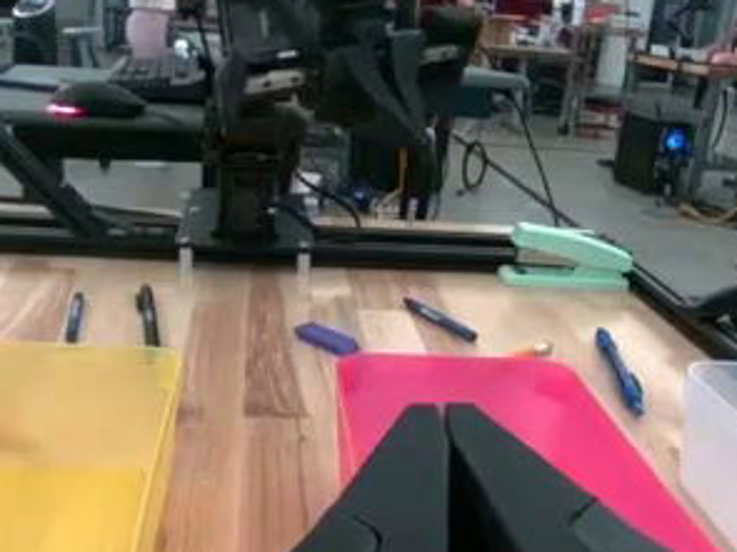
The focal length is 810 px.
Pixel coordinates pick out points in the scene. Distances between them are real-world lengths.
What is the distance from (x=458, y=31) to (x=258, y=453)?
323 mm

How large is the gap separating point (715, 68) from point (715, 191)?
30.71 inches

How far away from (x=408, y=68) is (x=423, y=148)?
0.051 m

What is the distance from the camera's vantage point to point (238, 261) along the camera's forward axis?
2.383ft

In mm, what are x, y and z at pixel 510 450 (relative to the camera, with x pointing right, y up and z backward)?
(15, -19, -86)

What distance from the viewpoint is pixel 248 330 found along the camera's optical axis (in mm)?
595

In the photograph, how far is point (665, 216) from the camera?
433.0 cm

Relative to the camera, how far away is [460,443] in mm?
89

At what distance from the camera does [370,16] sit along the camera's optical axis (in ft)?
1.726

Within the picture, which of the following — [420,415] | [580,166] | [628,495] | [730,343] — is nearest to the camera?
[420,415]

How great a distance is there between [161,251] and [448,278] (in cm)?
26.1

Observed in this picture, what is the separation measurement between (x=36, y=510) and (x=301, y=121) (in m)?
0.435

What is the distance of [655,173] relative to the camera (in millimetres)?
4648

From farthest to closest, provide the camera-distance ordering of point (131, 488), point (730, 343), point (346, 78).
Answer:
1. point (730, 343)
2. point (346, 78)
3. point (131, 488)

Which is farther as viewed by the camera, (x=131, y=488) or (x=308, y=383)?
(x=308, y=383)

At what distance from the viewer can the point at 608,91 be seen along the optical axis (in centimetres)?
501.6

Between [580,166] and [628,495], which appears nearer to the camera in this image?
[628,495]

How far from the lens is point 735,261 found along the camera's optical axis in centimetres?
366.9

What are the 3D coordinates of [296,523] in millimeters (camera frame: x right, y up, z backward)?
(-35, -118, -381)

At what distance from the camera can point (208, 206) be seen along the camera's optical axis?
79.4cm

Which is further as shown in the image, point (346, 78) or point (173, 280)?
point (173, 280)

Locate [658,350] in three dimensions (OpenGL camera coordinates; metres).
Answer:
(0.223, -0.058, -0.628)

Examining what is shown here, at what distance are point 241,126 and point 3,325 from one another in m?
0.261
